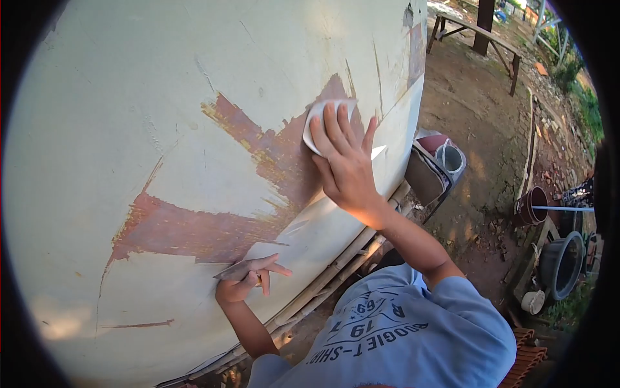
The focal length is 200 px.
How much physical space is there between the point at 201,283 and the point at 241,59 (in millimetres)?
350

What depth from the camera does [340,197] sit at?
0.292 meters

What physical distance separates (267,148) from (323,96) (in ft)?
0.319

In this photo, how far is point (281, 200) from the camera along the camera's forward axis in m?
0.323

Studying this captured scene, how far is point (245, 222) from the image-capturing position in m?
0.289

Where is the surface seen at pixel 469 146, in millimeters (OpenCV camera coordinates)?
(1661, -437, 1523)

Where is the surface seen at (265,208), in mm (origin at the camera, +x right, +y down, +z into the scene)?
(-68, 31, 303)

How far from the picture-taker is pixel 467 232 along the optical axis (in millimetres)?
1308

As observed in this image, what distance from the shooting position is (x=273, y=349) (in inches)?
15.64

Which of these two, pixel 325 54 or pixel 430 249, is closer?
pixel 325 54

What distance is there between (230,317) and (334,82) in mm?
467

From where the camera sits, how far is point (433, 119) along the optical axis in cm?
173.3

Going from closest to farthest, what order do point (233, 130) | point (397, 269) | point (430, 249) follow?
point (233, 130)
point (430, 249)
point (397, 269)

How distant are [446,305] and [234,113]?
1.294ft

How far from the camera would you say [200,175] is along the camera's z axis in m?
0.180

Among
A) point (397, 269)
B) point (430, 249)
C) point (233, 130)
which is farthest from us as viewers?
point (397, 269)

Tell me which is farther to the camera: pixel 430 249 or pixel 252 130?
pixel 430 249

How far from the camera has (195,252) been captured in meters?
0.242

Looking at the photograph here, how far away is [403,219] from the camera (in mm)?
326

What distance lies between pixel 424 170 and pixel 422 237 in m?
0.622

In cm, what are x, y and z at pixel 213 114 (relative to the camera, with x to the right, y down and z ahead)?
(-8.4, -6.5, 15.1)

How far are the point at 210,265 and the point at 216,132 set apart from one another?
0.234m

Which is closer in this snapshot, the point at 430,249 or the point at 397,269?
the point at 430,249
